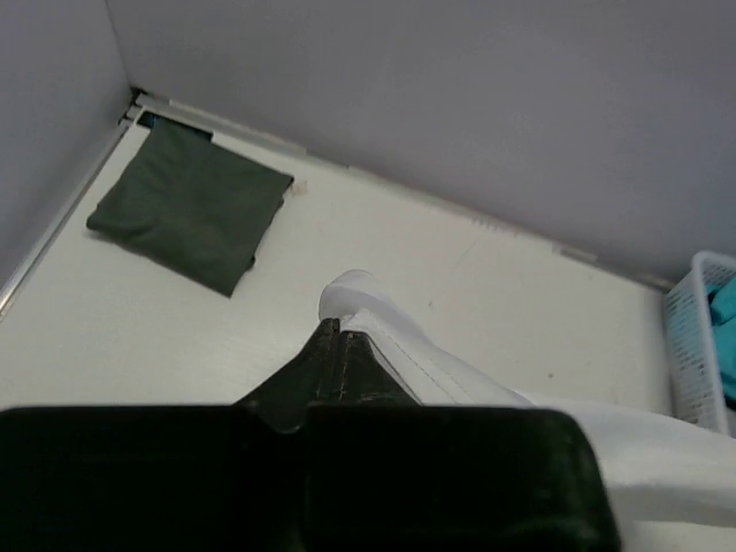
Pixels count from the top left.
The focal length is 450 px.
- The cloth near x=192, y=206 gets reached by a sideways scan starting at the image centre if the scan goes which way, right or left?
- left
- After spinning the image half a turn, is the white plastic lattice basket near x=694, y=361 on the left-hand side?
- yes
